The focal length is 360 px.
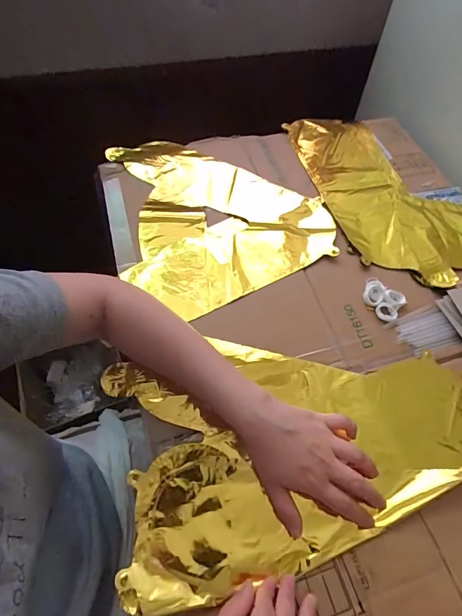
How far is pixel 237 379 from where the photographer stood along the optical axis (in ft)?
1.192

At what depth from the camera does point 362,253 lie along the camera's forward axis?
0.530m

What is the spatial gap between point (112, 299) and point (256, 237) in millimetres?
249

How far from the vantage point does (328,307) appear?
1.595ft

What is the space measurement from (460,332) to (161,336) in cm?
37.9

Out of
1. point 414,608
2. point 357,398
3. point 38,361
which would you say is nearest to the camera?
point 414,608

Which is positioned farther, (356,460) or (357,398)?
(357,398)

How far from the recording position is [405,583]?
1.096ft

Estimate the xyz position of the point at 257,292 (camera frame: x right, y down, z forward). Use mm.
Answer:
(35, -20, 489)

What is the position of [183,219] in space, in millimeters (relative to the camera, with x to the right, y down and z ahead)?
(-73, -134, 552)

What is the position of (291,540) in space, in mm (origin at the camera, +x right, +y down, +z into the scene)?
(58, 222, 348)

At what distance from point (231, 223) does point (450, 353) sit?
0.345m

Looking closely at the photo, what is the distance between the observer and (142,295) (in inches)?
15.46

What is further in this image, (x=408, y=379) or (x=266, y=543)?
(x=408, y=379)

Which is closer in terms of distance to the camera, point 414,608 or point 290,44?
point 414,608

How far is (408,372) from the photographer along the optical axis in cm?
43.7

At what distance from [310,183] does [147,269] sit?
1.022 feet

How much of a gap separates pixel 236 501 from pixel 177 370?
0.473ft

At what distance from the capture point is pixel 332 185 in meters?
0.618

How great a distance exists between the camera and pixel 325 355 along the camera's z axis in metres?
0.446

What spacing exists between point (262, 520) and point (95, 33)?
58.8 cm

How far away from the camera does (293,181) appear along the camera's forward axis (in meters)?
0.615

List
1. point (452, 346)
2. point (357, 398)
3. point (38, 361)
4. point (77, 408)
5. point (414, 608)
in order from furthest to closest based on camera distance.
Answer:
point (38, 361), point (77, 408), point (452, 346), point (357, 398), point (414, 608)
